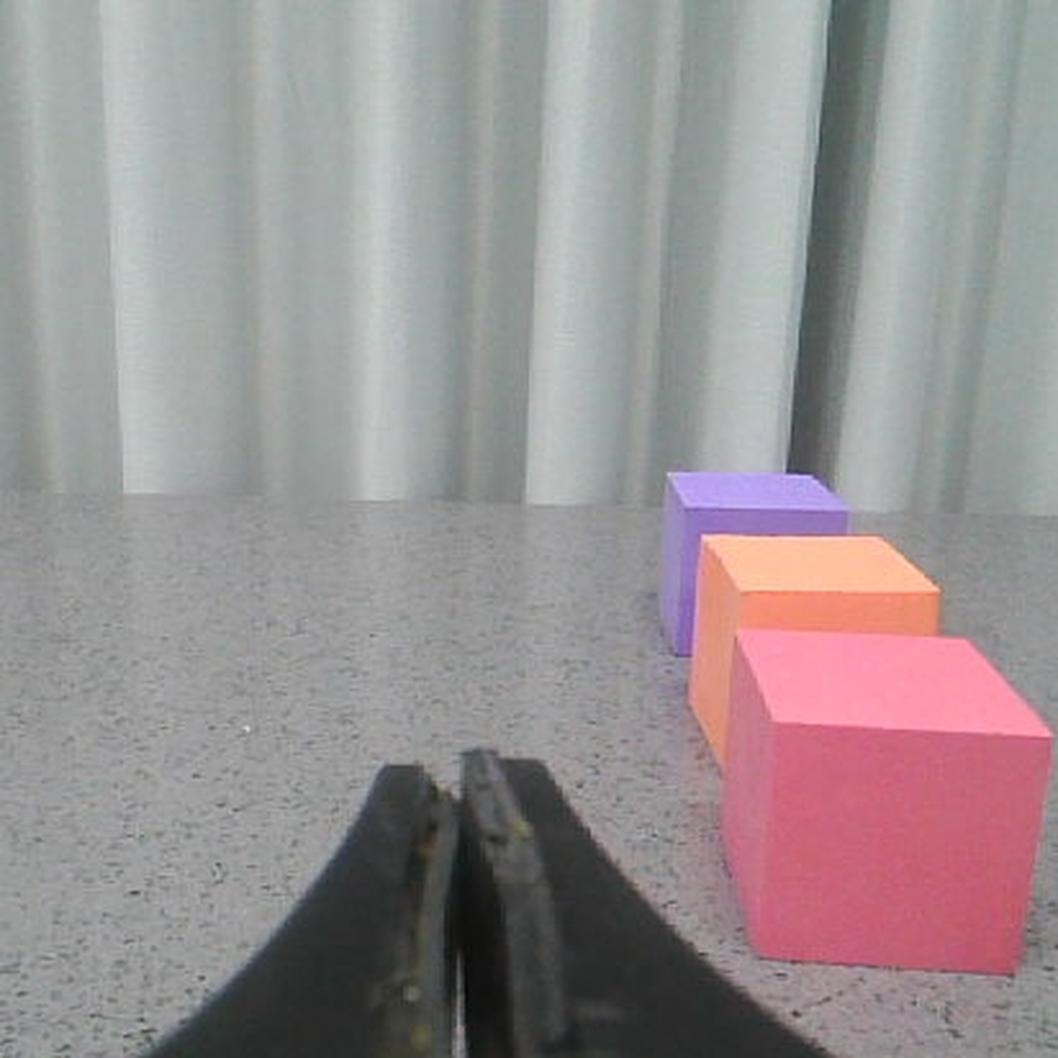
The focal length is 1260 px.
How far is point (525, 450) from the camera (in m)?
0.732
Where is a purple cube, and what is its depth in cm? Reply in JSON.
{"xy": [712, 502], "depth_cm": 47.9}
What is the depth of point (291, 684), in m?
0.456
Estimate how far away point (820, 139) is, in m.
0.674
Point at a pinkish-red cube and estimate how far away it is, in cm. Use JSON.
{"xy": [889, 763], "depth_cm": 28.1}
